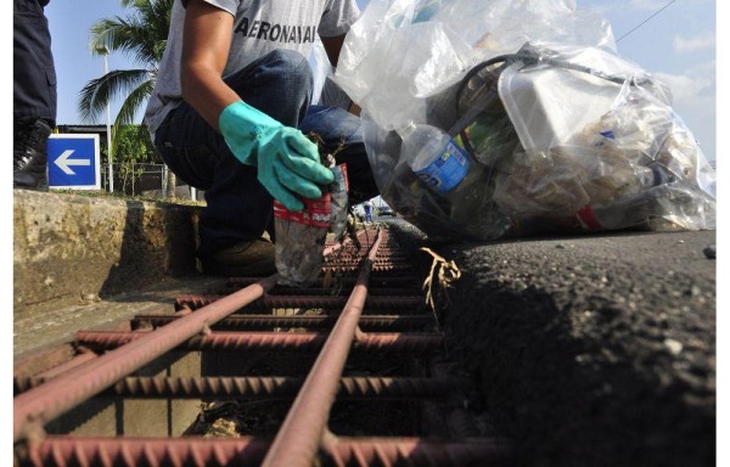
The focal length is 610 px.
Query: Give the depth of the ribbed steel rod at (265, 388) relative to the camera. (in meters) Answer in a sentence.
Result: The estimated depth of the ribbed steel rod at (265, 388) from the camera is 0.675 meters.
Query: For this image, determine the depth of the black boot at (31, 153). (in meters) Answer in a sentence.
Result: The z-distance from the camera to the black boot at (31, 153) is 1.401 meters.
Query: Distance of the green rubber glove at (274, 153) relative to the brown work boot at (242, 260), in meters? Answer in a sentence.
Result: The brown work boot at (242, 260) and the green rubber glove at (274, 153) sit about 0.346 meters from each other.
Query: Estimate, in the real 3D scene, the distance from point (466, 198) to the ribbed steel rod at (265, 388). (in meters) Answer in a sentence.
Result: Taking depth into account, point (466, 198) and the ribbed steel rod at (265, 388) are 0.611 meters apart.
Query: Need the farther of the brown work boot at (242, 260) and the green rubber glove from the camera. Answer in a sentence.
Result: From the camera's viewpoint, the farther of the brown work boot at (242, 260) and the green rubber glove is the brown work boot.
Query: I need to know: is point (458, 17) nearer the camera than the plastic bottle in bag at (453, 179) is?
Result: no
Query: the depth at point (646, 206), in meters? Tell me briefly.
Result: The camera sees point (646, 206) at a depth of 1.104 meters.
